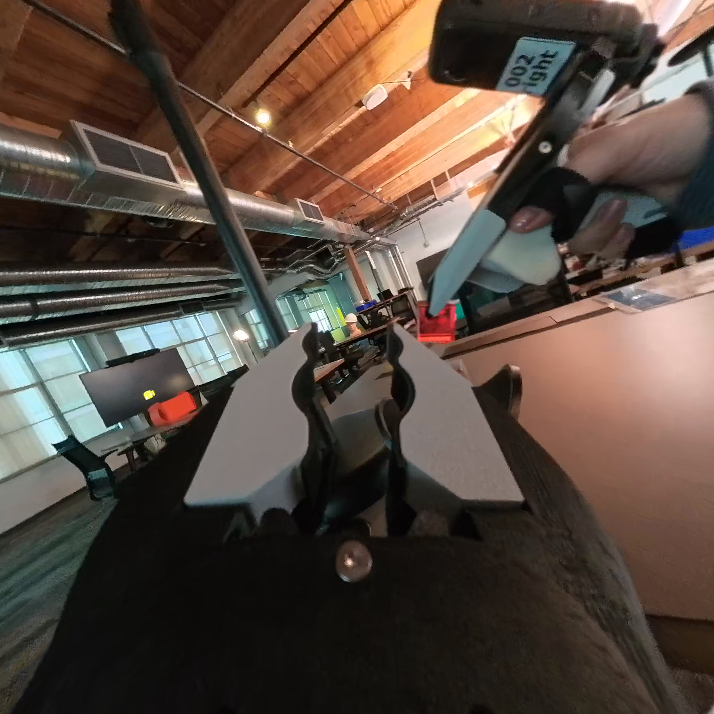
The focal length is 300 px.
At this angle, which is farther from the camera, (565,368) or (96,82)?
(96,82)

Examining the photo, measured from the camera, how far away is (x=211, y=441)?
0.076 meters

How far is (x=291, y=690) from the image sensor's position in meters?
0.038

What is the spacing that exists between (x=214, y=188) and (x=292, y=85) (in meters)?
3.839

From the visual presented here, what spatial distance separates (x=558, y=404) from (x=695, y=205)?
0.226 meters

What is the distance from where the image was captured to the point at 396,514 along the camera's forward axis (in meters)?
0.270

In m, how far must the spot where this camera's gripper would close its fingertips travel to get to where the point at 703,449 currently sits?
0.264

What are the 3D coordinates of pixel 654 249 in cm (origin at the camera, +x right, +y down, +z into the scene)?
(18.4, -6.6, 18.5)

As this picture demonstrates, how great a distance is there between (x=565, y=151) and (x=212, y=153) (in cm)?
451.1

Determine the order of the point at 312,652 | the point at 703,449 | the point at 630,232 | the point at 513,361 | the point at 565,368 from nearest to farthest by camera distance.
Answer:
the point at 312,652
the point at 630,232
the point at 703,449
the point at 565,368
the point at 513,361

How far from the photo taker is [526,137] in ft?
0.568

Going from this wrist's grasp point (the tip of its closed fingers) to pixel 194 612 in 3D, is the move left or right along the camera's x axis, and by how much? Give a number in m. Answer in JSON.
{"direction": "left", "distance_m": 0.024}

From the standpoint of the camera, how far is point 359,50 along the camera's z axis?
3.039m

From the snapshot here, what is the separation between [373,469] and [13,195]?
2.994m

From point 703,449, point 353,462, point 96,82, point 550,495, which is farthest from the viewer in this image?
point 96,82

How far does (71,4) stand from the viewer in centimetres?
183.4

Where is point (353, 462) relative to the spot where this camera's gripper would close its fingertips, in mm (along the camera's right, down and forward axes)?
(-5, 136, 189)

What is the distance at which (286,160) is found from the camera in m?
3.681

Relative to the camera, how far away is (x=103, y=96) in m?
2.431

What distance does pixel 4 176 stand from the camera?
1.789m

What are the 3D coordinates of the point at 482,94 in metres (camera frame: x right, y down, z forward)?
(1.948, -4.061, 4.636)

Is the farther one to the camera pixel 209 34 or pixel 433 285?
pixel 209 34

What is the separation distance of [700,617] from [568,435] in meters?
0.164

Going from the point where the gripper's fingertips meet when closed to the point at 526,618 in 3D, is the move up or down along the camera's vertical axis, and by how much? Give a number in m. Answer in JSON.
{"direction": "down", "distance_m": 0.054}

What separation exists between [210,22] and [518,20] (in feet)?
10.951

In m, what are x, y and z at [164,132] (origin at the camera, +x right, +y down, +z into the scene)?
(-1.763, -2.052, 2.739)
